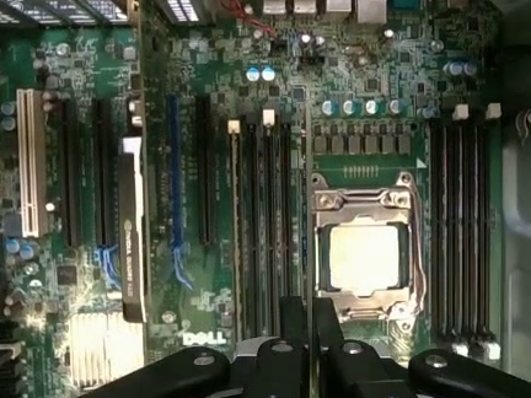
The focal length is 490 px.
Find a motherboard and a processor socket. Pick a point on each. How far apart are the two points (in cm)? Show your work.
Motherboard: pixel (181, 177), depth ≈ 29.6 cm
Processor socket: pixel (370, 232), depth ≈ 29.7 cm
Gap across the image ≈ 12.1 cm
Depth gap = 29.7 - 29.6 = 0.1 cm
Total distance = √(gap across the image² + depth gap²) = √(12.1² + 0.1²) = 12.1 cm
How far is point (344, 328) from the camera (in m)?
0.302
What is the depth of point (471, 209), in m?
0.304
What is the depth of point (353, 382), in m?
0.092
